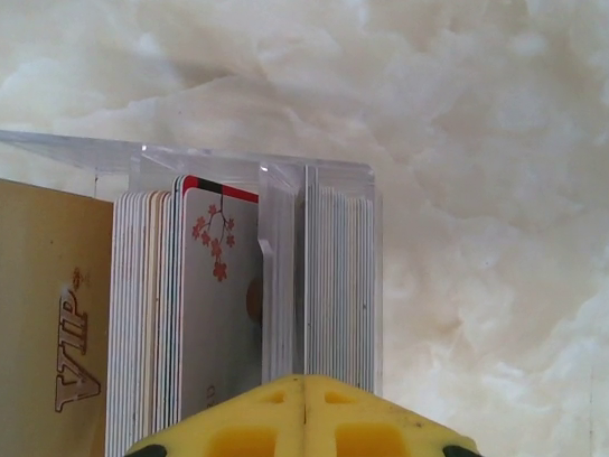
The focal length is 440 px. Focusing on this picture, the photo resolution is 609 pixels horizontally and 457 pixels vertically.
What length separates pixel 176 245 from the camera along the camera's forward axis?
0.094 metres

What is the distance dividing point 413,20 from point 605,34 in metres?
0.094

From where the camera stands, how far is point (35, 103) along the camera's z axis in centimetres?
16.1

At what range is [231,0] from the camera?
17.6 cm

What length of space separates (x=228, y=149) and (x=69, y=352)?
0.093m

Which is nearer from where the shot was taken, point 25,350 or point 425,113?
point 25,350

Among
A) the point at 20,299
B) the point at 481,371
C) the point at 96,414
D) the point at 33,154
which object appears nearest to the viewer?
the point at 20,299

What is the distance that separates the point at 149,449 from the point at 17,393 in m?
0.048

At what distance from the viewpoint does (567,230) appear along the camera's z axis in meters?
0.194

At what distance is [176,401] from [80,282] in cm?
4.1

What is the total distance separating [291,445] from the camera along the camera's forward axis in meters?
0.063

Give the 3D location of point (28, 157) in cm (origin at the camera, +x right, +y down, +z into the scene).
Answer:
(-10.0, -2.6, 15.8)

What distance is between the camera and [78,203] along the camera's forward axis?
0.360ft

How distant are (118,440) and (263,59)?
0.466 feet

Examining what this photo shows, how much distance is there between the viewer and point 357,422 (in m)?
0.070

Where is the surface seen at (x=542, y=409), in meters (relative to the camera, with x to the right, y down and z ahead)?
(0.102, 0.077, 0.186)

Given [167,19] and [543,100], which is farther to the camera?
[543,100]

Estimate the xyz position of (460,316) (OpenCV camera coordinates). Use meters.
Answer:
(0.065, 0.037, 0.183)

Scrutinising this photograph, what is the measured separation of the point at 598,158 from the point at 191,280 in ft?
0.634

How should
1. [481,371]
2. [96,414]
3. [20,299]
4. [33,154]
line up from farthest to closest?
[481,371] → [33,154] → [96,414] → [20,299]

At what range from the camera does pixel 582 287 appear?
0.193 metres

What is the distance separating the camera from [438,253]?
0.183m

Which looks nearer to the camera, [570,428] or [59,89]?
[59,89]
